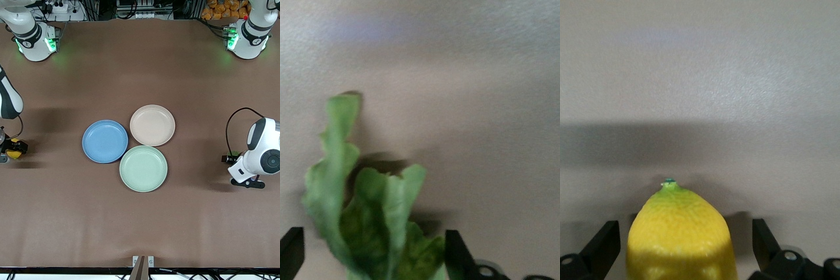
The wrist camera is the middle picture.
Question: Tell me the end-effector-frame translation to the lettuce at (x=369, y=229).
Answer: Looks like 0.0 cm to the left, 2.5 cm up and 3.9 cm back.

